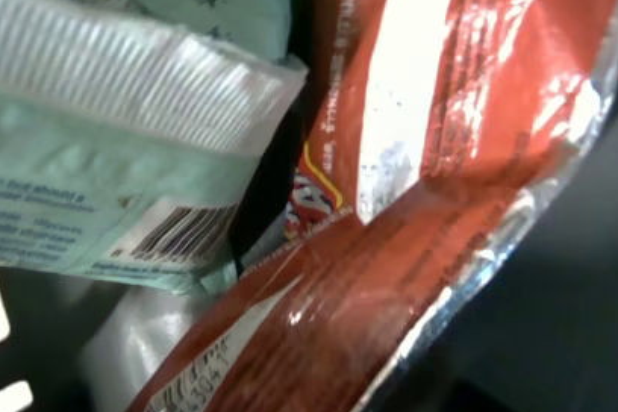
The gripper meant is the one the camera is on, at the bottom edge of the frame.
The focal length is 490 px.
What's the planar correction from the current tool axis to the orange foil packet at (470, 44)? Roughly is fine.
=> 3cm to the right / 7cm up
